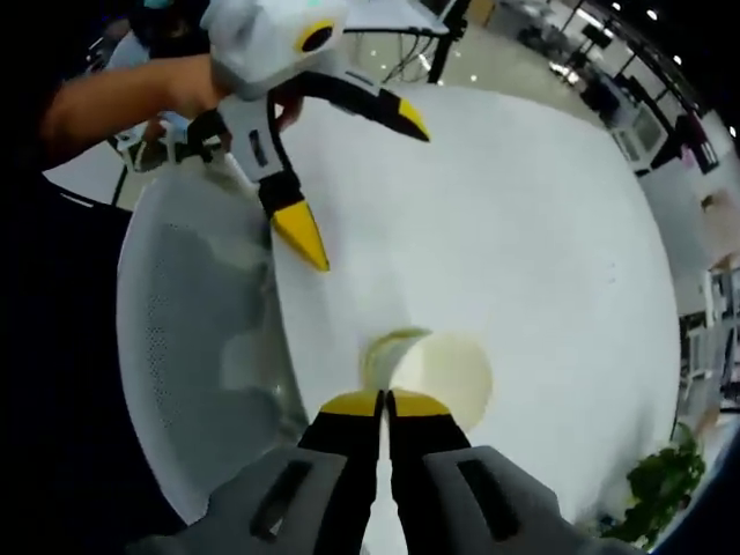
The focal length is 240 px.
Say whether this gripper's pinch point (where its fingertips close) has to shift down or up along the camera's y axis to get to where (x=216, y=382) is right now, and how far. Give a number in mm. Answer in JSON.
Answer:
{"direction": "down", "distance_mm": 57}

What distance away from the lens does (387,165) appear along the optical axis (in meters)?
0.328

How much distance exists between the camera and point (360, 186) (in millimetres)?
315

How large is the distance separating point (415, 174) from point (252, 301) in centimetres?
28.2

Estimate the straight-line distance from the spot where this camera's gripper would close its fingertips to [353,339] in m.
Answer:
0.149

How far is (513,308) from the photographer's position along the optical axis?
299mm

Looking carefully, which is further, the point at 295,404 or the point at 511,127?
the point at 511,127

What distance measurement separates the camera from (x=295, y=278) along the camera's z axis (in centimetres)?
27.8

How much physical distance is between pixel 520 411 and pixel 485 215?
0.287m

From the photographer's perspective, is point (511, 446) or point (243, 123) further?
point (511, 446)

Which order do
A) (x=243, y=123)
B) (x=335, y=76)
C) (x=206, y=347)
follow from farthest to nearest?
1. (x=206, y=347)
2. (x=335, y=76)
3. (x=243, y=123)

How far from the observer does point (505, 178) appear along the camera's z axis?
0.352 m

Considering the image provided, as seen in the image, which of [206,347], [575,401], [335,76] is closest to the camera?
[335,76]

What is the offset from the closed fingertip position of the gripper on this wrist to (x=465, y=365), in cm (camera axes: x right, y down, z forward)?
(3.6, -0.7, 0.1)

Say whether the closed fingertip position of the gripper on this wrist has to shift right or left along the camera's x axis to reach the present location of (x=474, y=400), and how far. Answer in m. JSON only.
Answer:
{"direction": "right", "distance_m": 0.043}

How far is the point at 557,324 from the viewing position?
11.90 inches

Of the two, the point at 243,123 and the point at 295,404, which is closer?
the point at 243,123

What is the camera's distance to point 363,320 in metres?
0.275

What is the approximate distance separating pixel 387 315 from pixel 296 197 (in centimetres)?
18.4

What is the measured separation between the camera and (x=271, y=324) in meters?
0.285

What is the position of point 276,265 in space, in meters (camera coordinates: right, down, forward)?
(-0.128, -0.019, 0.278)

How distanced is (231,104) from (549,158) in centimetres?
56.0

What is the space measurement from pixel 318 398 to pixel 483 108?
0.604 m

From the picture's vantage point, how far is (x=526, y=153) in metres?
0.380

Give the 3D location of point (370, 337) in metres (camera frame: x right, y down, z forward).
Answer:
(-0.014, 0.063, 0.272)

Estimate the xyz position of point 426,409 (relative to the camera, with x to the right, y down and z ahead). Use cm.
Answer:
(1.7, 5.0, 8.5)

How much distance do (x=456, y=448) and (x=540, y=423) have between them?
0.337 meters
